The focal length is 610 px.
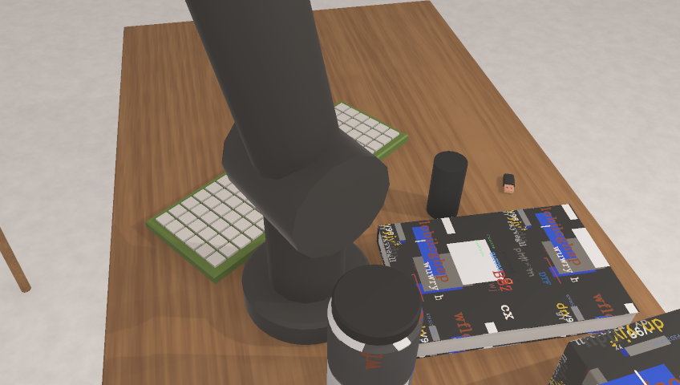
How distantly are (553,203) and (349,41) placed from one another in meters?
0.49

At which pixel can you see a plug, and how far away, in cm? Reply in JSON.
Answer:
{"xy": [508, 183], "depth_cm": 81.1}

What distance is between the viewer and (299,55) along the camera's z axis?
424 millimetres

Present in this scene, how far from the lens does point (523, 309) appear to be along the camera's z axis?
25.01 inches

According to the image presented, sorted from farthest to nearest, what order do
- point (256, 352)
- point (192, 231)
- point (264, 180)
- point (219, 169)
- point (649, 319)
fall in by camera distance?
1. point (219, 169)
2. point (192, 231)
3. point (256, 352)
4. point (649, 319)
5. point (264, 180)

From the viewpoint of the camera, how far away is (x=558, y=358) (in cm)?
62.4

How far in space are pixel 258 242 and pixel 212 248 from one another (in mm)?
53

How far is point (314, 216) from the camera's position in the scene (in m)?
0.51

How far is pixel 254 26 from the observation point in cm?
39.1

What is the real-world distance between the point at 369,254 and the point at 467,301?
0.14m

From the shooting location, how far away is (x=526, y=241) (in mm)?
706

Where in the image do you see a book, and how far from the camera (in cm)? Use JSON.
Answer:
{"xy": [505, 278], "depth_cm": 66.5}

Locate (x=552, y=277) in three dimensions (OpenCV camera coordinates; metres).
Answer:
(0.232, 0.093, 0.667)

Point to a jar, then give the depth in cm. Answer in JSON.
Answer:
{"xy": [374, 327], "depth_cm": 46.9}

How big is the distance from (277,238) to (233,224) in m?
0.17

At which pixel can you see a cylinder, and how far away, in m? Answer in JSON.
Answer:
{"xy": [447, 184], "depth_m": 0.728}

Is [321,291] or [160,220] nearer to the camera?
[321,291]

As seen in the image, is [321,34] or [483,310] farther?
[321,34]

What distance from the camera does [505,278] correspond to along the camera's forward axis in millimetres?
665

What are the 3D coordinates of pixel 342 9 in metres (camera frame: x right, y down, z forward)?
(0.004, -0.359, 1.195)

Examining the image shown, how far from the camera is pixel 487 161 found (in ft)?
2.81
